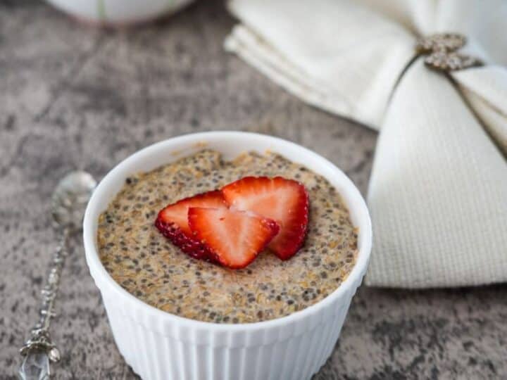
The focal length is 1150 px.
Measured point to point, the bowl rim seen at (208, 325) and the chia seed pudding seen at (211, 280) are 21 millimeters apart.
At full length, the chia seed pudding seen at (211, 280) measures close to 82 millimeters.
Looking at the sliced strawberry seen at (232, 233) and the jeweled napkin ring seen at (446, 52), what sits nearer the lens is the sliced strawberry.
The longest side of the bowl rim seen at (208, 325) is approximately 91 millimeters.
